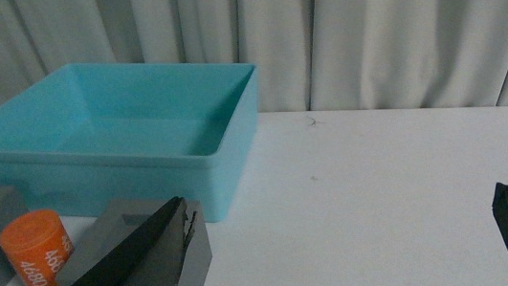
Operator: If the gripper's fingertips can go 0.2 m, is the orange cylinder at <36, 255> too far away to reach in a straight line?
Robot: Yes.
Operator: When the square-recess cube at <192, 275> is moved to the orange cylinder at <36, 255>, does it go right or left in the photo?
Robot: Left.
